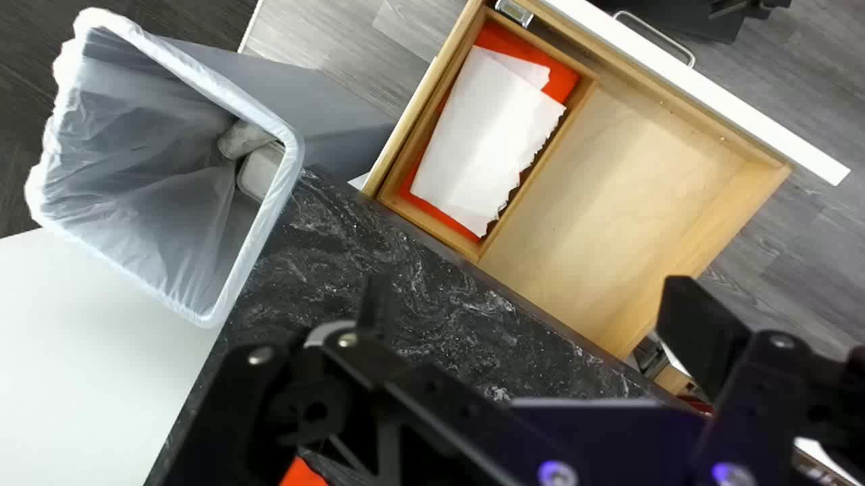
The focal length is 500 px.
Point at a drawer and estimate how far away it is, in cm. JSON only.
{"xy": [650, 179], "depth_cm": 62.1}
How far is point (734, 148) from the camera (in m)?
0.569
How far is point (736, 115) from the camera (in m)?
0.480
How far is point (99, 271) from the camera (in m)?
1.122
